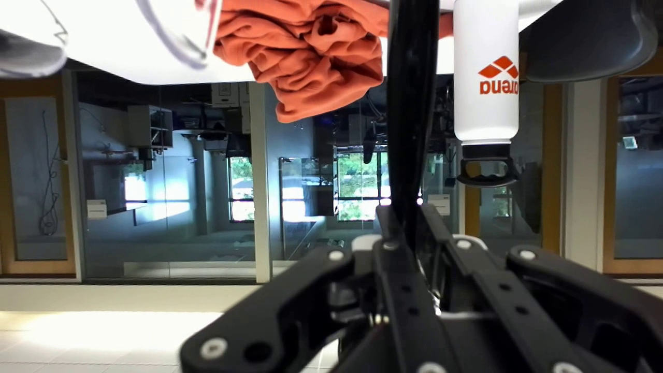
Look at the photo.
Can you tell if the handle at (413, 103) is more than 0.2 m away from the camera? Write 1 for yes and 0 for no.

0

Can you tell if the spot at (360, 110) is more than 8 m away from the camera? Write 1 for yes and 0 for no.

0

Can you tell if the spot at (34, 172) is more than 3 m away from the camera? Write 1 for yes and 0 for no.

1

